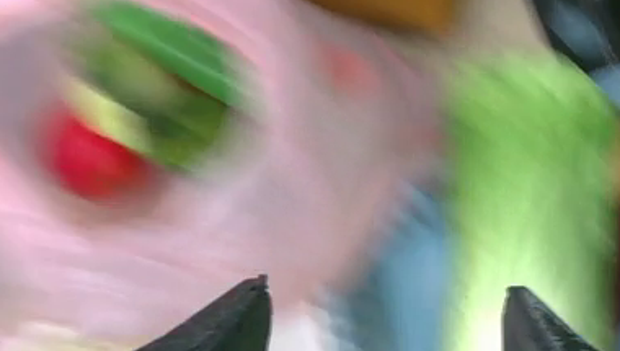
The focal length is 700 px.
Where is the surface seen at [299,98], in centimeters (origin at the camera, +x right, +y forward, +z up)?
(-0.3, 27.5, 2.9)

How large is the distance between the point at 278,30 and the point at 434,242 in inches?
9.60

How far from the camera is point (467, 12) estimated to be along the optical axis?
520 mm

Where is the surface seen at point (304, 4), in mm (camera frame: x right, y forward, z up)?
(-2, 517, 124)

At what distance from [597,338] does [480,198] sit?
8.8 cm

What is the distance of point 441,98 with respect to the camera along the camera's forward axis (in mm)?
487

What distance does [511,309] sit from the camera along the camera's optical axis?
0.131m

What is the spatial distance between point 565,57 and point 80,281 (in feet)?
1.166

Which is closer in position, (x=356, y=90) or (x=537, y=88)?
(x=537, y=88)

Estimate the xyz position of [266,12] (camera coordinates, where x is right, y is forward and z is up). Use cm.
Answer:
(-1.4, 25.6, 5.8)

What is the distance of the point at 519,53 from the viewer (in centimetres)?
49.3

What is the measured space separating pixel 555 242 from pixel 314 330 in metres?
0.222

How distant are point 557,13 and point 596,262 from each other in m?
0.246

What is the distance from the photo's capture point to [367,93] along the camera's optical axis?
39.8 cm

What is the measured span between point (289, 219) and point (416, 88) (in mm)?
210

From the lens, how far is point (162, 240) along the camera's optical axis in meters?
0.281

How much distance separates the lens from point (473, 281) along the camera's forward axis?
323 mm

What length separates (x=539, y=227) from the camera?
0.309 metres

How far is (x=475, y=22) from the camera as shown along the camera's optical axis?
0.516m
